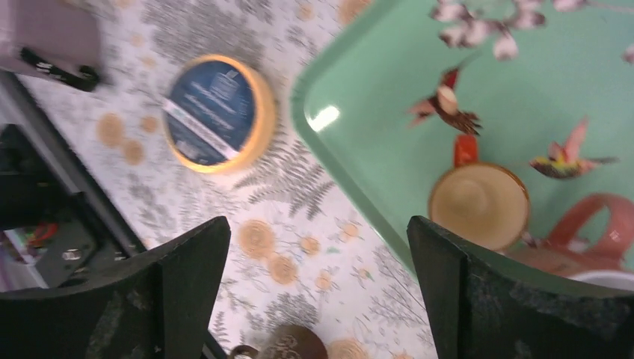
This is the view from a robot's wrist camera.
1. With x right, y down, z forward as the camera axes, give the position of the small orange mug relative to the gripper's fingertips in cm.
(11.0, -0.3, 7.3)
